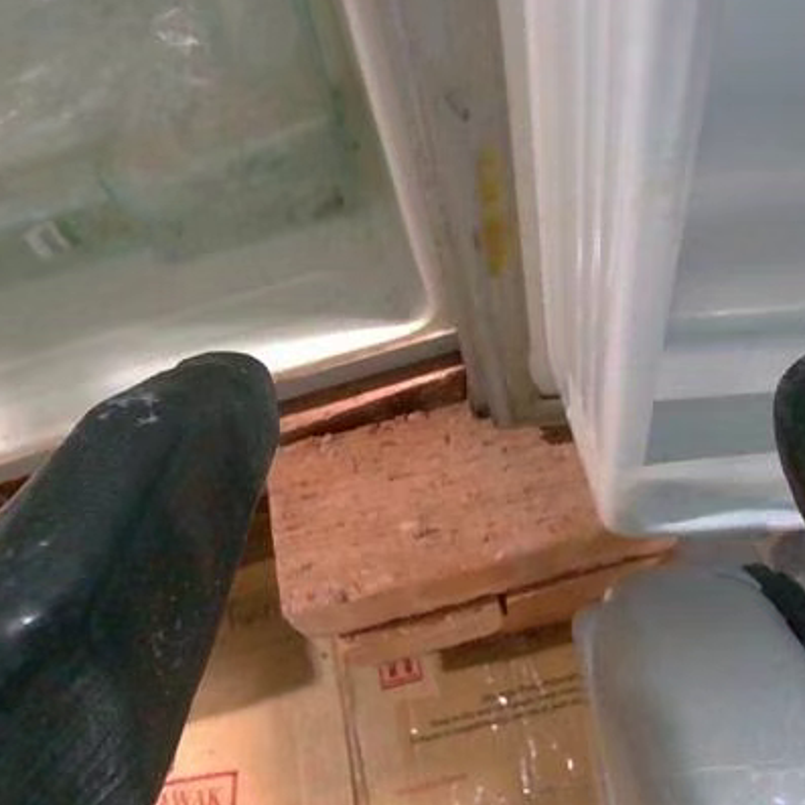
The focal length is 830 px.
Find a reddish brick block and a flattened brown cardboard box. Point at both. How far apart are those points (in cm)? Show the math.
Reddish brick block: pixel (424, 522), depth ~ 39.7 cm
Flattened brown cardboard box: pixel (457, 726), depth ~ 52.1 cm
Offset across the image ~ 15.6 cm
Depth offset = 52.1 - 39.7 = 12.4 cm
Total distance = sqrt(offset across the image**2 + depth offset**2) = sqrt(15.6**2 + 12.4**2) = 19.9 cm
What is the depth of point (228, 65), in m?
0.365
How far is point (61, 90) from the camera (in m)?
0.354
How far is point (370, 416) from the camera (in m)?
0.431
